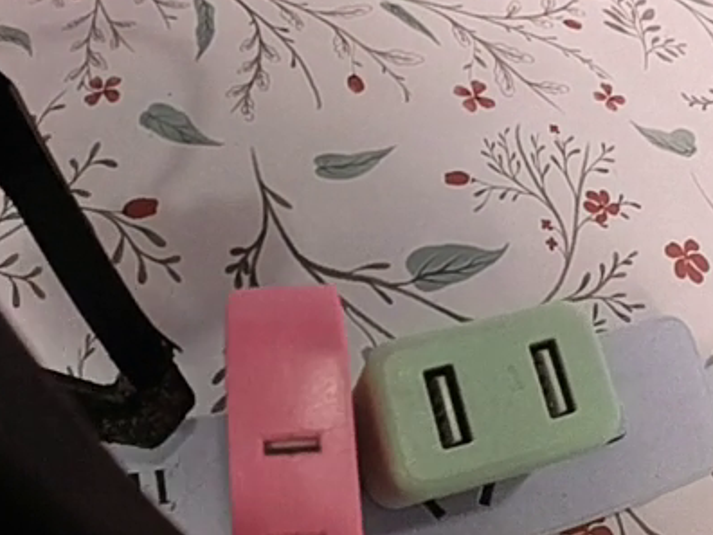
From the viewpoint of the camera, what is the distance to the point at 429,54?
8.49 inches

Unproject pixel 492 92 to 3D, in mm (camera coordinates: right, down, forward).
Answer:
(49, -62, 211)

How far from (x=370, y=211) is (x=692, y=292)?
0.362 feet

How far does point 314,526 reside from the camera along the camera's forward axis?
0.233ft

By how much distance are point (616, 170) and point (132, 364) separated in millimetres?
169

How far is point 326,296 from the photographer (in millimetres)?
84

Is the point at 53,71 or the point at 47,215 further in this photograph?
the point at 53,71

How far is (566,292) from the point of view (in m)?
0.18

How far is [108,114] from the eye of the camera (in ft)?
0.65

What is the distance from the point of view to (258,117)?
0.20 metres

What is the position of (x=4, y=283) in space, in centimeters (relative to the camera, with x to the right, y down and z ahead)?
(-11.0, 0.5, 17.0)

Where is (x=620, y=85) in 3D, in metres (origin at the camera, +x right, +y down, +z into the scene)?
(0.104, -0.069, 0.218)

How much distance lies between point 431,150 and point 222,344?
9.1 cm

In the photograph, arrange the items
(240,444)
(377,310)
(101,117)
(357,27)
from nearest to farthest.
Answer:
(240,444)
(377,310)
(101,117)
(357,27)

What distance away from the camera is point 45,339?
0.16 m

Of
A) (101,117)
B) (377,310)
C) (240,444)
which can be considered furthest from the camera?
(101,117)

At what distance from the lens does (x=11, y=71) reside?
205 millimetres

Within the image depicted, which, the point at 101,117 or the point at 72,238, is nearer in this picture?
the point at 72,238

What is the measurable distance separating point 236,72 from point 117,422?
137 millimetres

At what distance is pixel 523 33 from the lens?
0.737ft

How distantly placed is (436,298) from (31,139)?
118 mm

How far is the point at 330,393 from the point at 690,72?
0.23 meters

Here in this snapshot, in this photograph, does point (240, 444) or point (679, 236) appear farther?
point (679, 236)
